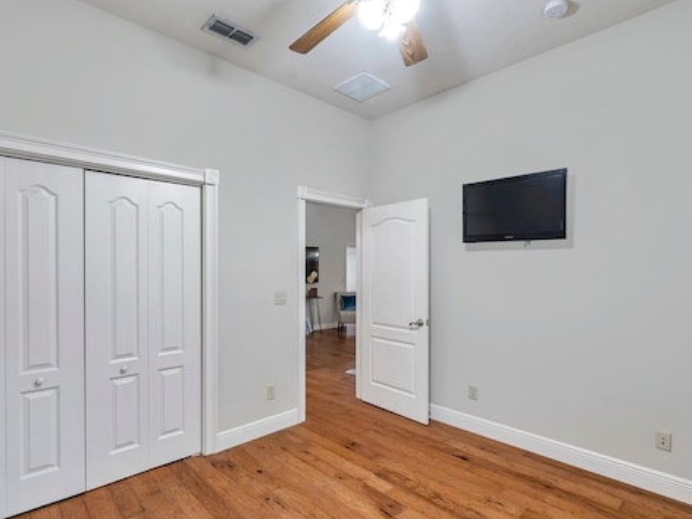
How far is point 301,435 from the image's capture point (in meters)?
3.27

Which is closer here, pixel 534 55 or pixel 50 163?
pixel 50 163

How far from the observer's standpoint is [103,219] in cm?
243

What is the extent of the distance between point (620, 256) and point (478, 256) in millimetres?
995

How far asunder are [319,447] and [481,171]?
8.69 feet

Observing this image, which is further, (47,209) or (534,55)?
(534,55)

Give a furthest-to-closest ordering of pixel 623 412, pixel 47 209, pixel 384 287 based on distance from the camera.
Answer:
1. pixel 384 287
2. pixel 623 412
3. pixel 47 209

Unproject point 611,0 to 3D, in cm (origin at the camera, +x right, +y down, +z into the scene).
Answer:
(161, -158, 256)

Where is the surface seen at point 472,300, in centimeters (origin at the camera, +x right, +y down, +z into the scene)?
(109, 36, 351)

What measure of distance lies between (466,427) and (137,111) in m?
3.60

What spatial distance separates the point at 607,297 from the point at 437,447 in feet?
5.45

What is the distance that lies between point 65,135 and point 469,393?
3.58 m

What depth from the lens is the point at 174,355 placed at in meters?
2.74

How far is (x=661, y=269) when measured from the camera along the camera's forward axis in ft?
8.64

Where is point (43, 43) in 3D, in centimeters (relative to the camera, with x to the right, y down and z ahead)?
(-178, -127, 222)

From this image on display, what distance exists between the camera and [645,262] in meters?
2.69

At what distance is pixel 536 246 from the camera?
10.3ft

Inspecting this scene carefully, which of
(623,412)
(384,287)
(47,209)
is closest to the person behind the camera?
(47,209)

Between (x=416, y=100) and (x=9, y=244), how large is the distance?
11.3ft

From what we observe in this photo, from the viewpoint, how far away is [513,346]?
3259 millimetres

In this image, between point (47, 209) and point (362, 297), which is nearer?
point (47, 209)

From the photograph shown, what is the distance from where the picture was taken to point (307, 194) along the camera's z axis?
11.9 ft

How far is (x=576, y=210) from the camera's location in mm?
2964
